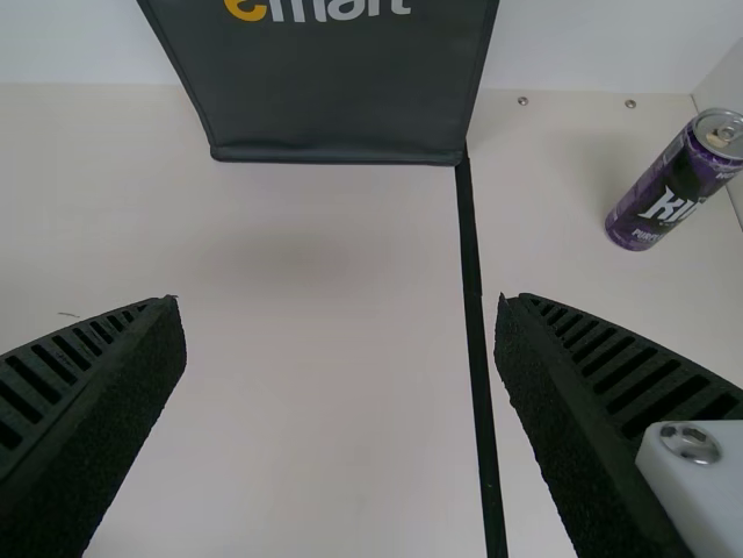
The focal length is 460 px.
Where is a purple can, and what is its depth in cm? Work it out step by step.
Pixel: (679, 180)
Endpoints: (658, 156), (700, 204)
Apparent size = √((700 - 658)² + (204 - 156)²) = 64 px
True size ≈ 5.6 cm
Depth = focal length × true size / apparent size = 460 × 5.6 / 64 = 40.2 cm
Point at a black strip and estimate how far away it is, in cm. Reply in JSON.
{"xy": [474, 303], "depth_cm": 46.5}
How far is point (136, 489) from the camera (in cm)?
38.8
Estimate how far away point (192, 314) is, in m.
0.456
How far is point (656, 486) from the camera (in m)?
0.061
